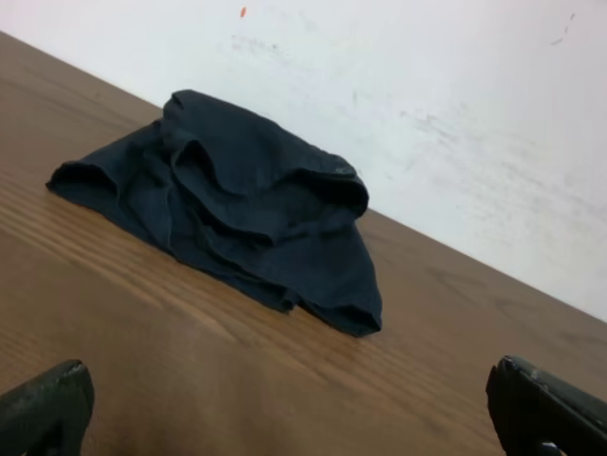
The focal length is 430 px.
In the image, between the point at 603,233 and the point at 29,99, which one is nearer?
the point at 29,99

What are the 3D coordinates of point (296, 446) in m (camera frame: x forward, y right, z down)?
(0.270, -0.004, 0.140)

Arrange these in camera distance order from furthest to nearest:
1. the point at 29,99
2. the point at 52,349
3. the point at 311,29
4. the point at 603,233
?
1. the point at 603,233
2. the point at 311,29
3. the point at 29,99
4. the point at 52,349

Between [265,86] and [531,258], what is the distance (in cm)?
45.8

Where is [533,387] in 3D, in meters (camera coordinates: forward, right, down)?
(0.080, 0.043, 0.030)

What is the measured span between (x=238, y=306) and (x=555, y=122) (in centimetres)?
46.6

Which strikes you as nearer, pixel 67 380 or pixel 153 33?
pixel 67 380

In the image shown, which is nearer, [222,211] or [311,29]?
[222,211]

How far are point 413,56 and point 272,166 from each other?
243 millimetres

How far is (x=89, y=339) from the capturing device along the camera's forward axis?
0.267 meters

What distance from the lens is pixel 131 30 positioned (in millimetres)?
570

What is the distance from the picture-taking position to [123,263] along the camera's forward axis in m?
0.334

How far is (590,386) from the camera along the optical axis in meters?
0.486

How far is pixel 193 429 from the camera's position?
0.819 feet

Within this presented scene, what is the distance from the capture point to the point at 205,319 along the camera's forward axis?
1.061 feet

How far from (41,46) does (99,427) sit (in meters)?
0.589

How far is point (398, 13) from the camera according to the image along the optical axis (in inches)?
20.31

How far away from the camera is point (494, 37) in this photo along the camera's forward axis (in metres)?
0.513

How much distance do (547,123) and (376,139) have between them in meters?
0.215

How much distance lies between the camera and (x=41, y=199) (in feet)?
1.159

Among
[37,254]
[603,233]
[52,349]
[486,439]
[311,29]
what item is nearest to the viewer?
[52,349]

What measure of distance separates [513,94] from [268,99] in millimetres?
316

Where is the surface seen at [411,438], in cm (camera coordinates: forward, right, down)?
(31.5, 8.0, 15.6)
